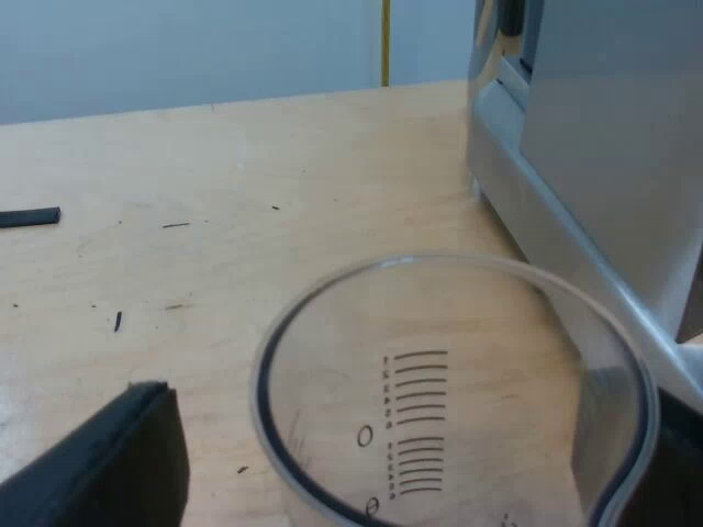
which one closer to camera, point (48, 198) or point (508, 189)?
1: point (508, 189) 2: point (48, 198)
1
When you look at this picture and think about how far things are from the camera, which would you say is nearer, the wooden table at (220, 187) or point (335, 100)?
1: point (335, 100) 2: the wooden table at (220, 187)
2
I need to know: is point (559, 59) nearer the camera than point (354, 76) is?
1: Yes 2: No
1
